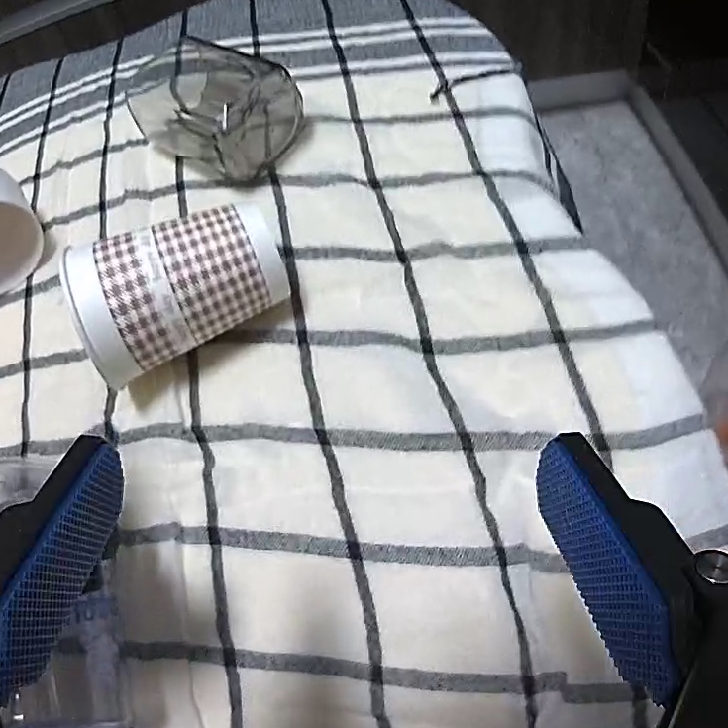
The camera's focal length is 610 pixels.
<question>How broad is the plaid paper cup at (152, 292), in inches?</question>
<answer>2.2 inches</answer>
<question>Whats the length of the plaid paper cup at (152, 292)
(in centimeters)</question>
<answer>9.3 centimeters</answer>
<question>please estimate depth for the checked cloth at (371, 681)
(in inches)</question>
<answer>7.5 inches</answer>
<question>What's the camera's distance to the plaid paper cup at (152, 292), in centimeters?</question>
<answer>24.9 centimeters</answer>
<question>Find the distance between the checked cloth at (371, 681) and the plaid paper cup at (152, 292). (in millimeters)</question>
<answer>180 millimeters</answer>
